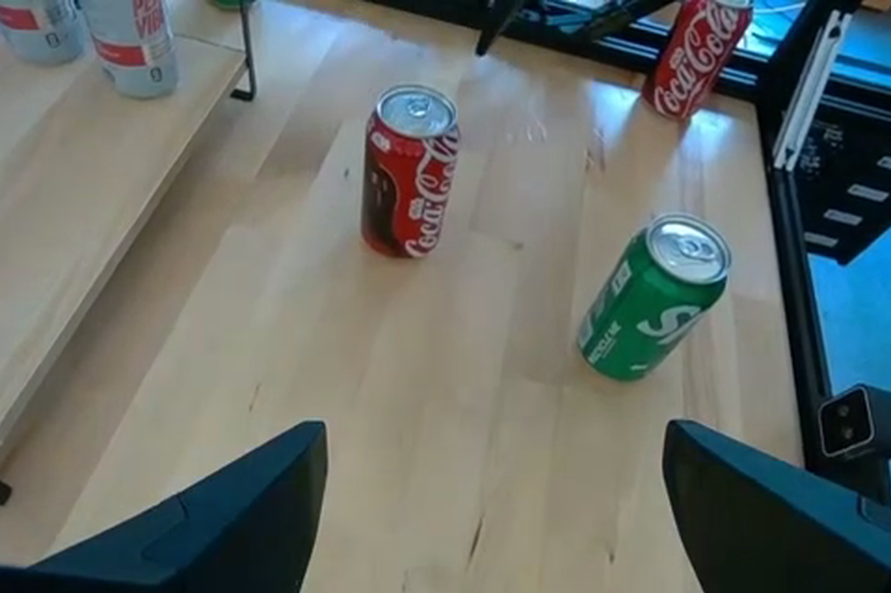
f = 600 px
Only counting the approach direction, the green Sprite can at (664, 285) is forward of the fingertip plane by 25 centimeters.
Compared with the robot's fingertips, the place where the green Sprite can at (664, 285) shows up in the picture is higher.
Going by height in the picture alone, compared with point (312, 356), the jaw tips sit lower.
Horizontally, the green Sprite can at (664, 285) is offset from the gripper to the right.
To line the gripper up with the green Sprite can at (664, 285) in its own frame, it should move 13 centimeters to the right and 4 centimeters down.
